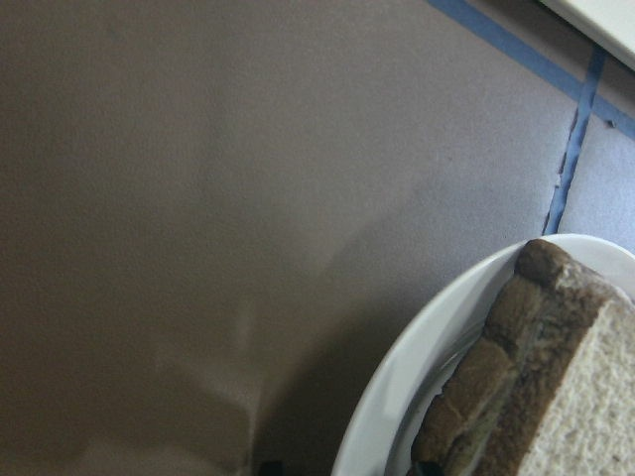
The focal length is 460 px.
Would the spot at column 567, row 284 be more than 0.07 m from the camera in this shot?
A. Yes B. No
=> A.
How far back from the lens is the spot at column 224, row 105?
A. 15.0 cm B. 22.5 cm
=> A.
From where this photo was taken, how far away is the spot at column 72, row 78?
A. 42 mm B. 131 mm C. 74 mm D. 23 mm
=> B.
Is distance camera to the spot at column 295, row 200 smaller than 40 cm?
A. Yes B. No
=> A.
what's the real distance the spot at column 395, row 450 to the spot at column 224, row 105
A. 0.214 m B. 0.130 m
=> B.
